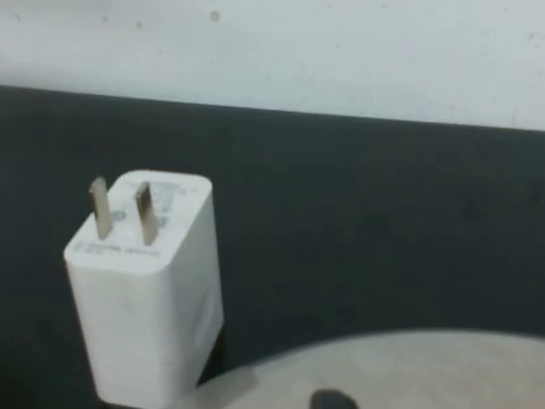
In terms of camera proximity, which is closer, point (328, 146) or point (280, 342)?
point (280, 342)

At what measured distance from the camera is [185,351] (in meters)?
0.223

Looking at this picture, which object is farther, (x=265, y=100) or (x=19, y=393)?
(x=265, y=100)

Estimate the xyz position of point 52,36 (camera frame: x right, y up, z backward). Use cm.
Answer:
(-12.1, 9.3, -42.4)

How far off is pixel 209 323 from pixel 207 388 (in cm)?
2.4

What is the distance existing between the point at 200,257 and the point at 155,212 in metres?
0.020

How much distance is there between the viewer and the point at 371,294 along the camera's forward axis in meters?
0.275

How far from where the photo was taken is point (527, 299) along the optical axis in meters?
0.273

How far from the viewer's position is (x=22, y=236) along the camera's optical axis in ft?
1.006

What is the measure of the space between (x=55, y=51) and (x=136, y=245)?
0.256 meters

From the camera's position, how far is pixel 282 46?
1.281 feet

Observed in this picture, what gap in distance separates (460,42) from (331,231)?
0.394 ft

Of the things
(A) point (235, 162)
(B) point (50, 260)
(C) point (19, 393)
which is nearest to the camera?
(C) point (19, 393)

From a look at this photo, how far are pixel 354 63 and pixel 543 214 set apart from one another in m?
0.120

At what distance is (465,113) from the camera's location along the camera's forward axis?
382mm

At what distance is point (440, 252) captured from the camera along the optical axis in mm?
296

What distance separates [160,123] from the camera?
39.0 cm

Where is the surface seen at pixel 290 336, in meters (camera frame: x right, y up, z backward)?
(0.006, -0.044, -0.256)

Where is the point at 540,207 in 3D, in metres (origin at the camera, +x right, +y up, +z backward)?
(0.109, -0.001, -0.323)

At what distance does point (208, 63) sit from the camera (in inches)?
15.99

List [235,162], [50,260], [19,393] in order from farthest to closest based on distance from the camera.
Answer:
[235,162]
[50,260]
[19,393]

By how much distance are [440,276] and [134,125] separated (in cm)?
18.0

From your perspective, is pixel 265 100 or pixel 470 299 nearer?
pixel 470 299
